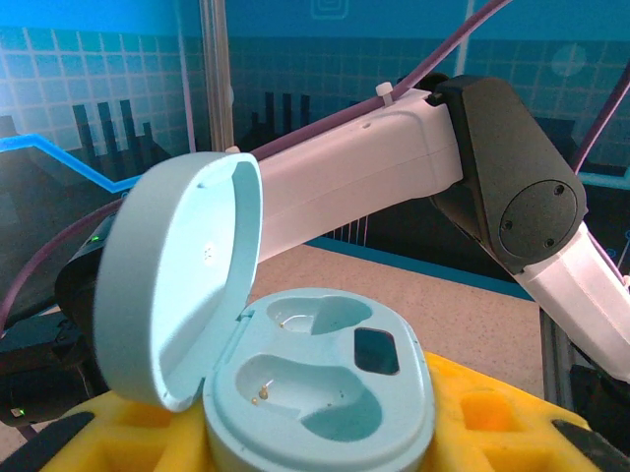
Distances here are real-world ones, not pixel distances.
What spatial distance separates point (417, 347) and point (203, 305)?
4.6 cm

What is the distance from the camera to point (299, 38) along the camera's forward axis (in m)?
0.74

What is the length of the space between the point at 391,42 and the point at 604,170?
40.5 centimetres

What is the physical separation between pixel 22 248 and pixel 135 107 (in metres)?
0.30

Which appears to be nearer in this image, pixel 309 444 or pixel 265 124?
pixel 309 444

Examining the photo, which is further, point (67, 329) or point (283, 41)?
point (283, 41)

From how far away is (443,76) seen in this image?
0.787 ft

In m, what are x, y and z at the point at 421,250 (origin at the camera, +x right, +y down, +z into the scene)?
(0.219, 0.030, 0.784)

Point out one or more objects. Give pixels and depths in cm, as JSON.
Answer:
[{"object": "hinged lid", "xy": [178, 285], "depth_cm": 7.0}]

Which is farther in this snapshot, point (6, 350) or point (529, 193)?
point (6, 350)

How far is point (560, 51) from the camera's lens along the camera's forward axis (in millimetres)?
566

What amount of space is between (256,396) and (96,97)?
71.4 centimetres

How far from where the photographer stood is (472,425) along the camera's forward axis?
0.07m

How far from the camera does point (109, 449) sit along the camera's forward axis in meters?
0.06

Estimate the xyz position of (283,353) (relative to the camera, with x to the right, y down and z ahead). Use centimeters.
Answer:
(-0.6, 2.2, 7.1)

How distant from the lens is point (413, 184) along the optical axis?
22.0cm

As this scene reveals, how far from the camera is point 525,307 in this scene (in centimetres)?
63.9

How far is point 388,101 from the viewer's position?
0.724 ft
